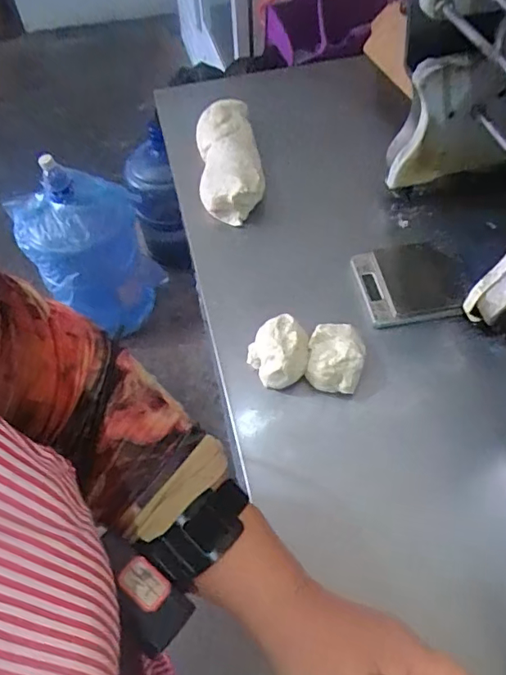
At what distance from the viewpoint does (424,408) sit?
54.5 cm

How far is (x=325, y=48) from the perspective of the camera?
88.1 cm

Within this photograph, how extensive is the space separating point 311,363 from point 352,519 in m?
0.15

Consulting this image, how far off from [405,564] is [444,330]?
256mm

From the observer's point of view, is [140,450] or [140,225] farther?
[140,225]

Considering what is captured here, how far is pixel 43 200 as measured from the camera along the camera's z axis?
1.28 m

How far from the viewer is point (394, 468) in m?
0.51

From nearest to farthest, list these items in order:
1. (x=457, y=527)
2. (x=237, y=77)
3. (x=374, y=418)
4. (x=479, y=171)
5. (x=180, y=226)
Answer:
(x=457, y=527) → (x=374, y=418) → (x=479, y=171) → (x=237, y=77) → (x=180, y=226)

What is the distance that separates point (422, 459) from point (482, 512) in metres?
0.07

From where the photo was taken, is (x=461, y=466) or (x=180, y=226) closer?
(x=461, y=466)

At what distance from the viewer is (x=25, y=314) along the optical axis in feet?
0.97

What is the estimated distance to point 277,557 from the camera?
32.7cm

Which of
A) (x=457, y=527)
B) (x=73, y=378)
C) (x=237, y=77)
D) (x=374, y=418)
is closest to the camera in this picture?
(x=73, y=378)

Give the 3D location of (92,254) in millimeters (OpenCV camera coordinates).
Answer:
(-445, -231, 1480)

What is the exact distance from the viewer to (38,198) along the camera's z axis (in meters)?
1.28

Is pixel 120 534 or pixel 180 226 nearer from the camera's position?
pixel 120 534

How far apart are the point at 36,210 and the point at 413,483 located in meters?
1.13

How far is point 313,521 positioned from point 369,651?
196 mm

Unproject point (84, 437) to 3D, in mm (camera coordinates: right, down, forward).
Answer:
(-104, 62, 328)

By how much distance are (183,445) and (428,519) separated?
0.27m

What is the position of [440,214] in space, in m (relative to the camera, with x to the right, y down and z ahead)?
(0.251, -0.165, 0.712)

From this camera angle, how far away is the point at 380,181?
2.354 feet

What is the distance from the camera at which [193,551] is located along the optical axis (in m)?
0.32
